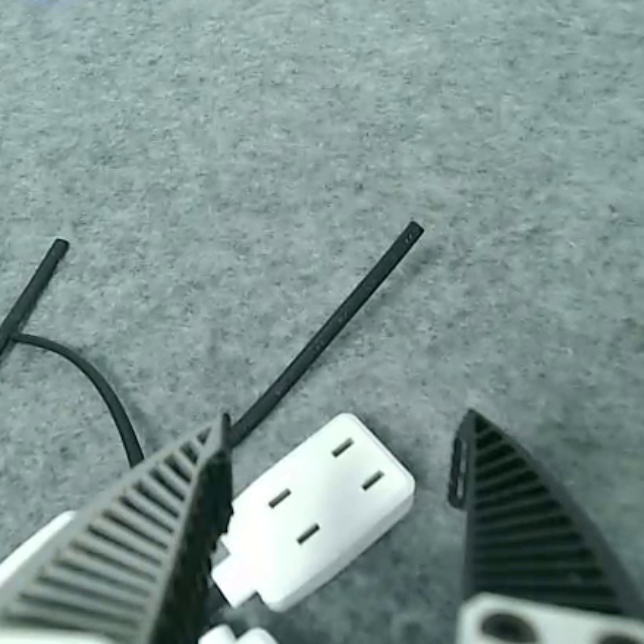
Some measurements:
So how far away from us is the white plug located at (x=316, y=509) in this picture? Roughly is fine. 17 cm
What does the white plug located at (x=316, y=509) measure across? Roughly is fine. 3 cm
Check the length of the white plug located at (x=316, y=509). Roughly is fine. 6 cm
